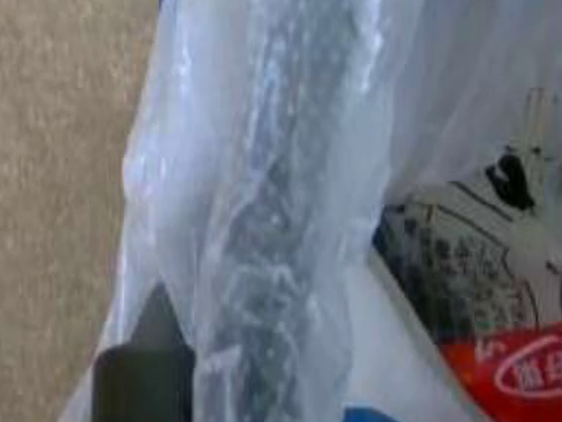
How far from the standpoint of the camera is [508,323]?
25.7 centimetres

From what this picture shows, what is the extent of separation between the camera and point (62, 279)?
445 mm

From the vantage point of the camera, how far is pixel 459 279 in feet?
0.88

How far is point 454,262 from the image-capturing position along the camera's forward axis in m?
0.27

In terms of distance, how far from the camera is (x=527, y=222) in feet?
0.84

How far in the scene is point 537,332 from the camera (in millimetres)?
246

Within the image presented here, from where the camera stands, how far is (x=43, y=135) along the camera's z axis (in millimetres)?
474

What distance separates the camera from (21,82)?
18.98 inches

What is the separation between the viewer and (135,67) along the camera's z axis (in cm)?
51.5
